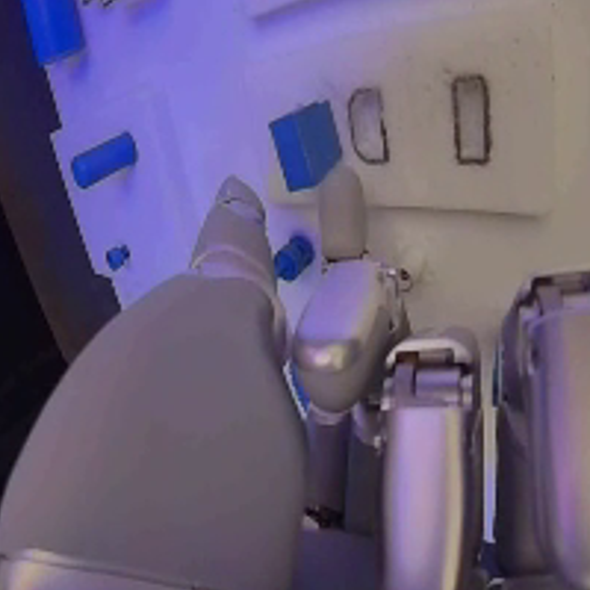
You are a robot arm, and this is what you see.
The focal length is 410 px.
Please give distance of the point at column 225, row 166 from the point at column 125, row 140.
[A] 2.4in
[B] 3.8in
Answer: A
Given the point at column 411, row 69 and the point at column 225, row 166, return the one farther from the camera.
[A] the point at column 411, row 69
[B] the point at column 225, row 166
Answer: B
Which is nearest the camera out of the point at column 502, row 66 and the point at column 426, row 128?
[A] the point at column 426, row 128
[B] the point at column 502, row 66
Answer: B
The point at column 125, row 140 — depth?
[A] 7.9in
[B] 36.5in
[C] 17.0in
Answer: A
